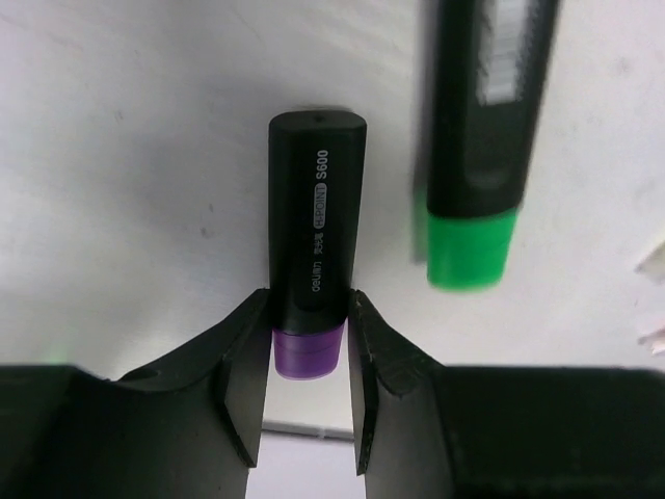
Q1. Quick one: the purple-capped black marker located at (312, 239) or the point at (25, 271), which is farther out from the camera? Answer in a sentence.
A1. From the camera's viewpoint, the farther of the point at (25, 271) and the purple-capped black marker located at (312, 239) is the point at (25, 271).

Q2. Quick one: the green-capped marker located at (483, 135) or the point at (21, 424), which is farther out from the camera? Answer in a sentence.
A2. From the camera's viewpoint, the farther of the point at (21, 424) and the green-capped marker located at (483, 135) is the green-capped marker located at (483, 135).

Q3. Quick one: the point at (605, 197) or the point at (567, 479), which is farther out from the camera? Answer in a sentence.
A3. From the camera's viewpoint, the farther of the point at (567, 479) and the point at (605, 197) is the point at (605, 197).

